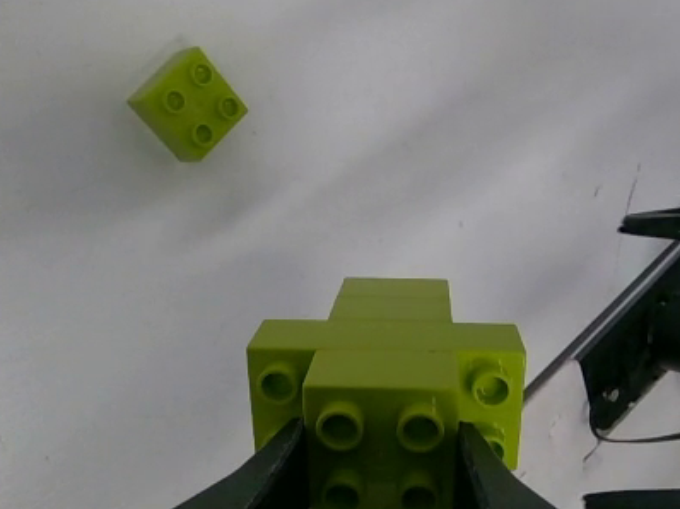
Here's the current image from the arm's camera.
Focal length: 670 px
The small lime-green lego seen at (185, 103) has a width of 0.034 m.
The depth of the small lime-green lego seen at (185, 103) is 0.256 m.
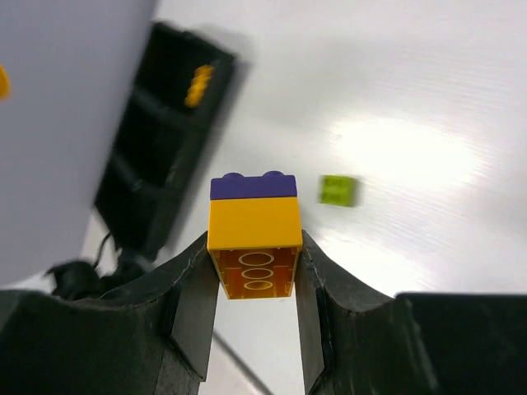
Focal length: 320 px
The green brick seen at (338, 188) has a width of 0.038 m.
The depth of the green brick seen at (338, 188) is 0.342 m.
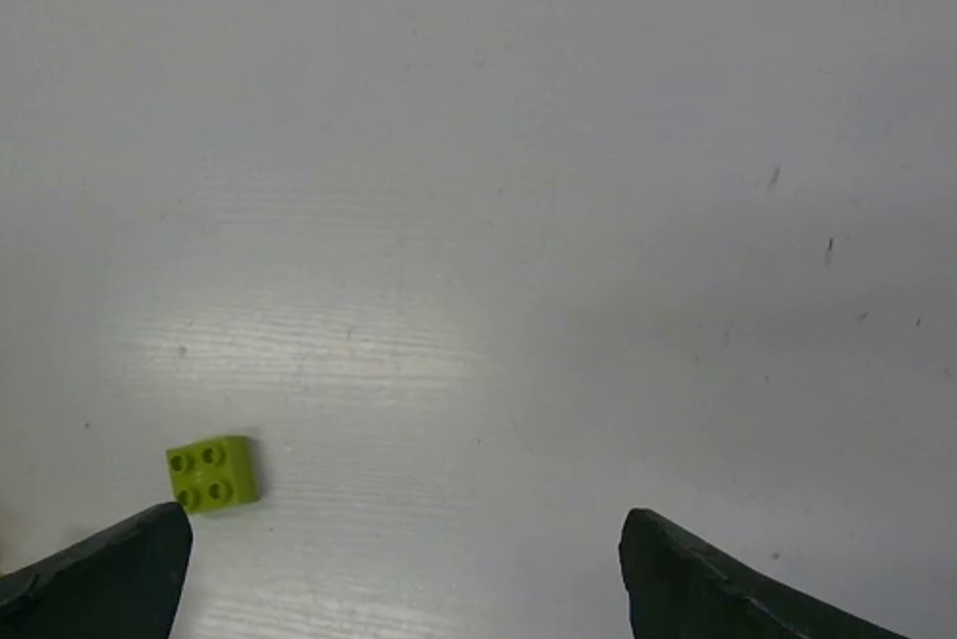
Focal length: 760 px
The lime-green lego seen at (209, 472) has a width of 0.037 m.
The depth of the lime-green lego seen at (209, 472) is 0.340 m.
